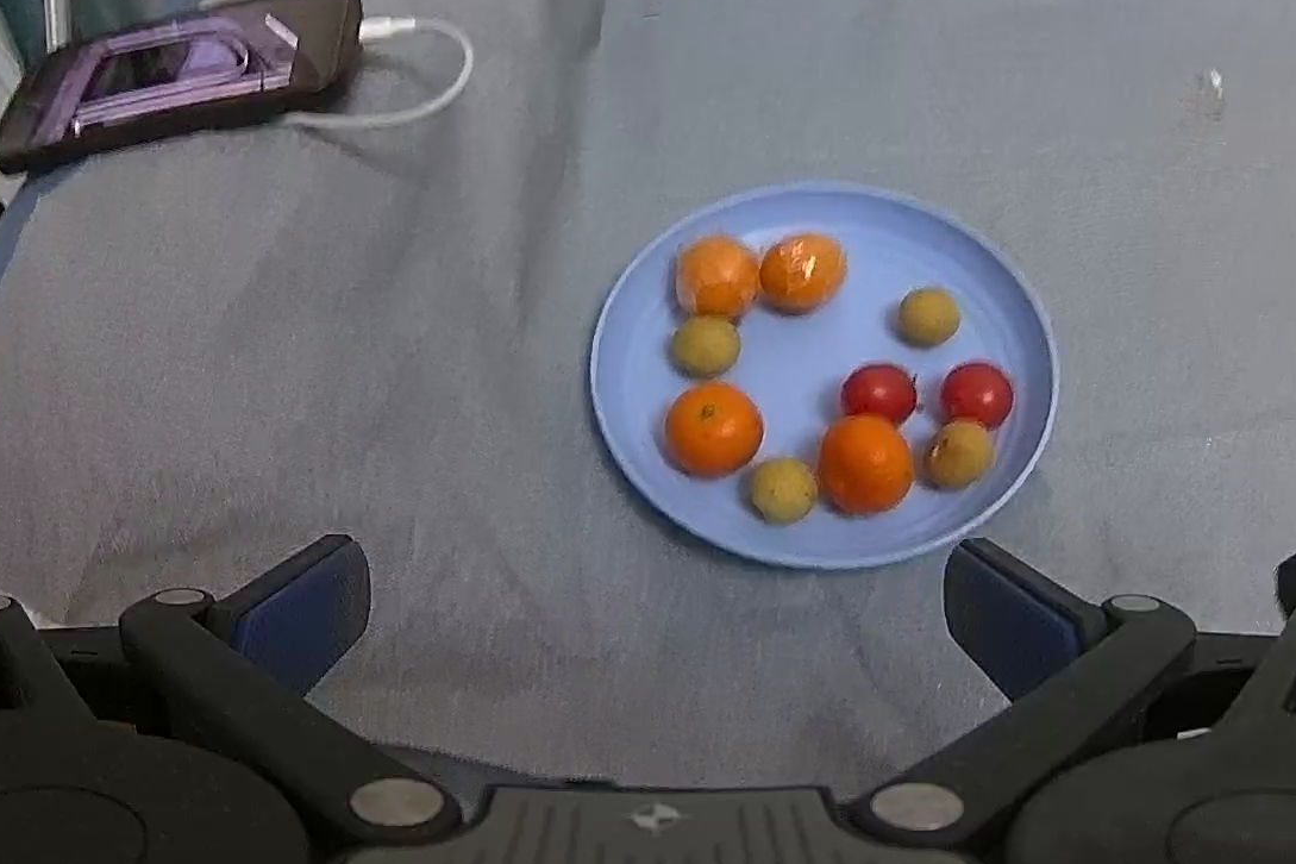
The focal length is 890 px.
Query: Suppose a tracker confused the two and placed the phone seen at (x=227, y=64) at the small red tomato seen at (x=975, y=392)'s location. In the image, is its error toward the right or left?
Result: right
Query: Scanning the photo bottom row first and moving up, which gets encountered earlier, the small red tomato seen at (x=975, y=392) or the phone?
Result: the small red tomato
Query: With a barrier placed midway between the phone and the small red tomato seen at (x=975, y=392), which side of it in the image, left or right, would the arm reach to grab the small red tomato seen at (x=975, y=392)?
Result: right
